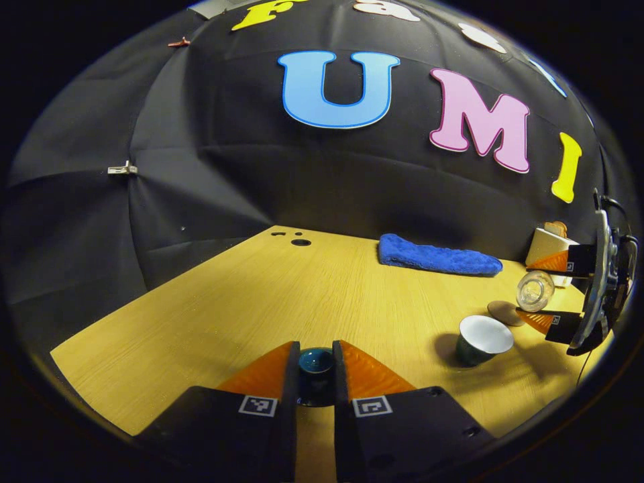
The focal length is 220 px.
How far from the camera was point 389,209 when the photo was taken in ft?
1.91

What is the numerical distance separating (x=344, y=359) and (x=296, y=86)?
0.66 meters

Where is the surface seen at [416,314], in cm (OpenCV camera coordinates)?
(14.8, 12.6, 29.1)

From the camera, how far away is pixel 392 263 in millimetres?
486

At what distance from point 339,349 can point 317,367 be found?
0.064 feet

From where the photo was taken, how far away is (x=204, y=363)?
0.15 metres

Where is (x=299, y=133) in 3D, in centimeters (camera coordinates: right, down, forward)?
(-5.8, -33.8, 51.8)

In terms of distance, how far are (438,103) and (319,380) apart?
664 millimetres

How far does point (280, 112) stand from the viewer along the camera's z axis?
0.49m

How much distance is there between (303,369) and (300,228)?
1.975 ft

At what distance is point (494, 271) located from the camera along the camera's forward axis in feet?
1.35

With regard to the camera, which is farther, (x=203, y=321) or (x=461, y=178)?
(x=461, y=178)

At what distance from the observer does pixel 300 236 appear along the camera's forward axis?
2.100 ft

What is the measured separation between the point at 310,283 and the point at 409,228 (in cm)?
37.8

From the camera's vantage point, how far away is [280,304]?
28.8 centimetres

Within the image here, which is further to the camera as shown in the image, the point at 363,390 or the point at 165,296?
the point at 165,296

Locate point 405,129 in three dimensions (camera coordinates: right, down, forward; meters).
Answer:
(0.220, -0.329, 0.458)

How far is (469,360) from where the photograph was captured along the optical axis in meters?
0.16

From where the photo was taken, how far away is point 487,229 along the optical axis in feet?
1.68

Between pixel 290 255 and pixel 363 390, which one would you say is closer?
pixel 363 390

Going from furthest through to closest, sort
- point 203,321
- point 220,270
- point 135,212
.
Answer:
point 135,212, point 220,270, point 203,321

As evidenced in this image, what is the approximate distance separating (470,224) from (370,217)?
0.31 metres

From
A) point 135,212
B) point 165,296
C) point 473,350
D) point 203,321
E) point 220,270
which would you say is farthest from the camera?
point 135,212
